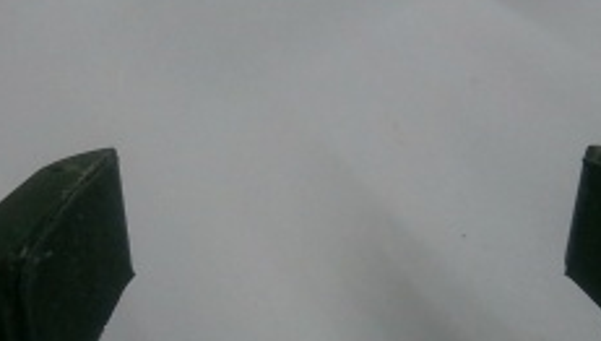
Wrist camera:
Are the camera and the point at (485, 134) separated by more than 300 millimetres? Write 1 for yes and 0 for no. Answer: 0
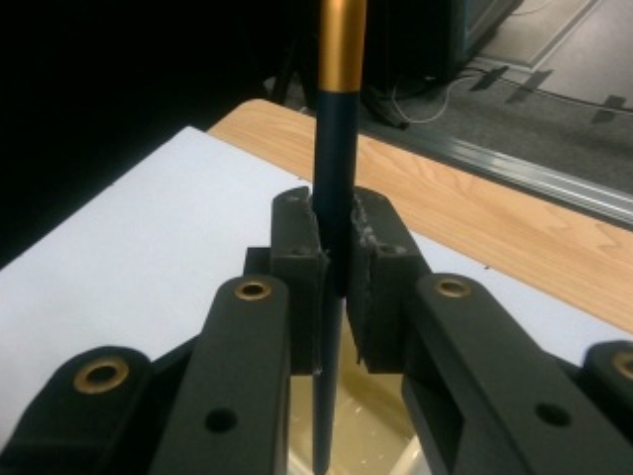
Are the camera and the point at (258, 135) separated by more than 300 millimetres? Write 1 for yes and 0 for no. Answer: 1
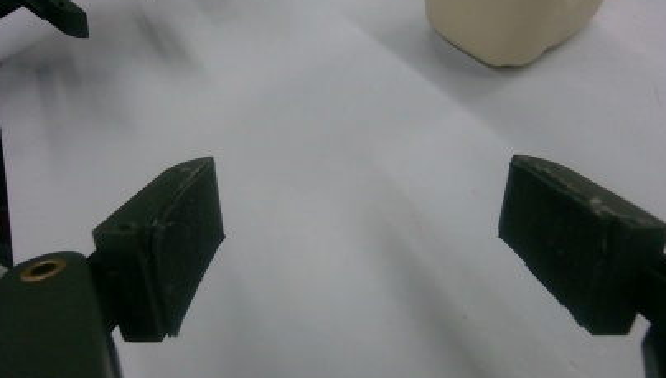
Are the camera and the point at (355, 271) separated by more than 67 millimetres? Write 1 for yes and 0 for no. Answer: 1
